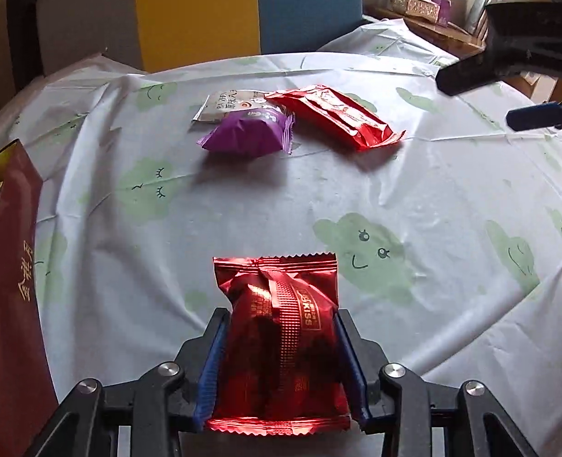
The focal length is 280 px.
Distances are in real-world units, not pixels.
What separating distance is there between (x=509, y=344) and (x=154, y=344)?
0.191m

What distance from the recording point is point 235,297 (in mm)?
102

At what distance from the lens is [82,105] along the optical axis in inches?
10.87

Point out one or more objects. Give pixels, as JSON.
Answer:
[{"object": "gold-lined box", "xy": [12, 270]}]

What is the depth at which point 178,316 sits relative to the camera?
0.405ft

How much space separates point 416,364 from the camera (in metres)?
0.110

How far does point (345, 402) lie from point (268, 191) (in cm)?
13.0

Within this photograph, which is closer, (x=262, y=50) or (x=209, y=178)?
(x=209, y=178)

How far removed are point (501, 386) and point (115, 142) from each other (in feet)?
1.085

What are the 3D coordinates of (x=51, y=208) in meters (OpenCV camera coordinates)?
(-0.178, -0.018, 0.165)

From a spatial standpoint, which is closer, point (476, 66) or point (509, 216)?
point (476, 66)

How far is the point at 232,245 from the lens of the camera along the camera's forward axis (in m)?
0.151

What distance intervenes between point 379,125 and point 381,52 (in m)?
0.630

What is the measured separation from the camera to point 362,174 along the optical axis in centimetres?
19.5

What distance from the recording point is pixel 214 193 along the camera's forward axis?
0.575ft

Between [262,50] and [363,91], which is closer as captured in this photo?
[363,91]

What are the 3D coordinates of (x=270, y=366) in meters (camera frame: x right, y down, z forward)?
(-0.004, 0.047, 0.089)

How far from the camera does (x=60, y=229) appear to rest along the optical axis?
0.156 meters
